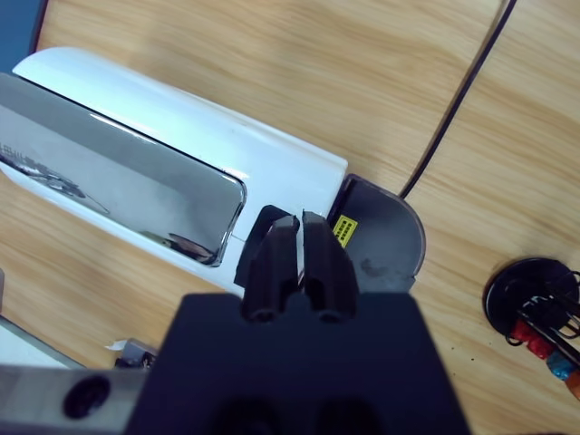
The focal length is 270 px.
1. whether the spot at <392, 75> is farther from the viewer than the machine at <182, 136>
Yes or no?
yes
